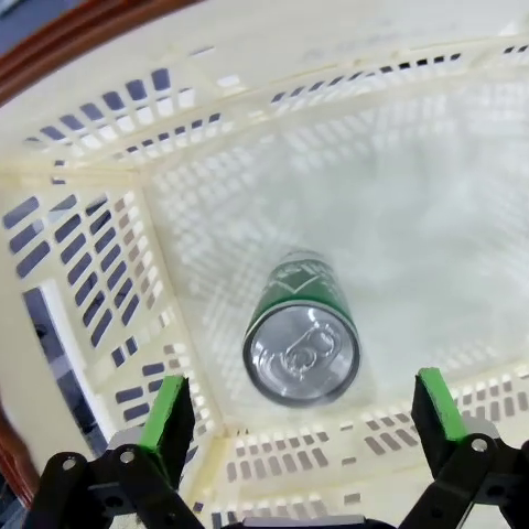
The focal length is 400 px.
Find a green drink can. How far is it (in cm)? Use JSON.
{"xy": [300, 346], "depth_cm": 17.0}
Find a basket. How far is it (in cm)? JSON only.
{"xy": [456, 148], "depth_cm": 27.0}
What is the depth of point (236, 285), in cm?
30.0
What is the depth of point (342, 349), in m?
0.171
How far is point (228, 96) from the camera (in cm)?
18.6
